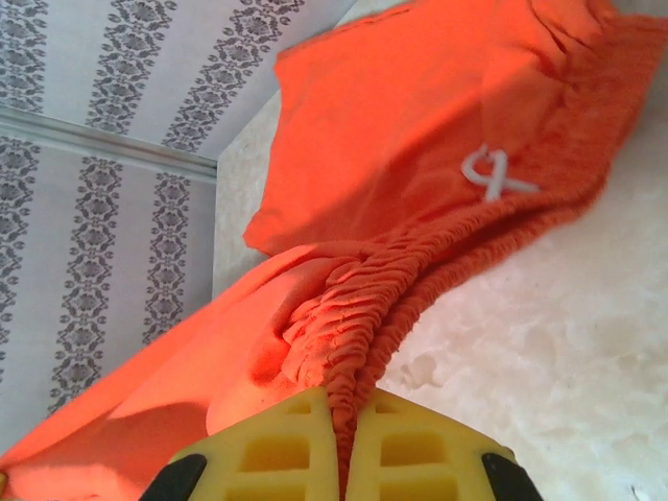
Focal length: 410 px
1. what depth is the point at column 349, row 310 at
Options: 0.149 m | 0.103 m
0.103 m
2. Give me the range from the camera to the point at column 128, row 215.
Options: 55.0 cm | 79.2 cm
79.2 cm
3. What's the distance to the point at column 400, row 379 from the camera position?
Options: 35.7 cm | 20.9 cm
35.7 cm
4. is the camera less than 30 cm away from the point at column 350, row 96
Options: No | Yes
No
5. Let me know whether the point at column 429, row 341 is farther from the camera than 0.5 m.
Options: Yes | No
No
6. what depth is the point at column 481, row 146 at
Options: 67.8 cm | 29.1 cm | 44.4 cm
29.1 cm
